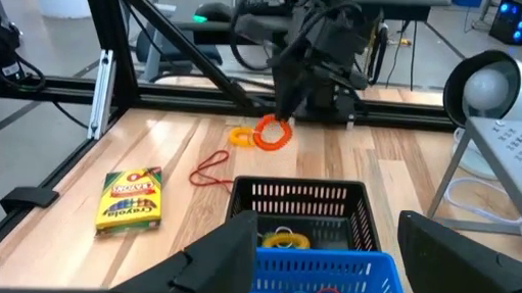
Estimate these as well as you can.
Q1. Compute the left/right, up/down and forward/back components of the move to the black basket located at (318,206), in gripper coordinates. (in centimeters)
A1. 1.6 centimeters right, 13.8 centimeters down, 27.4 centimeters forward

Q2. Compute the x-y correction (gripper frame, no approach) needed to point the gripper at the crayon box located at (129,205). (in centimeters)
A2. 21.7 centimeters left, 13.3 centimeters down

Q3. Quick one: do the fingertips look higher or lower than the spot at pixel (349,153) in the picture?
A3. lower

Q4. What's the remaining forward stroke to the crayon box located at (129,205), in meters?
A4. 0.267 meters

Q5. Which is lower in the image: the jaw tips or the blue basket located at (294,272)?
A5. the blue basket located at (294,272)

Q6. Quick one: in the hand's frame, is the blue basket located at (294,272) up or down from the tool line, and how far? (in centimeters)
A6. 15.5 centimeters down

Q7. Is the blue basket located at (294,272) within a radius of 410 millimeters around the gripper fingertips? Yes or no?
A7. yes

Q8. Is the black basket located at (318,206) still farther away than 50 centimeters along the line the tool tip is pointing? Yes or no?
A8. no

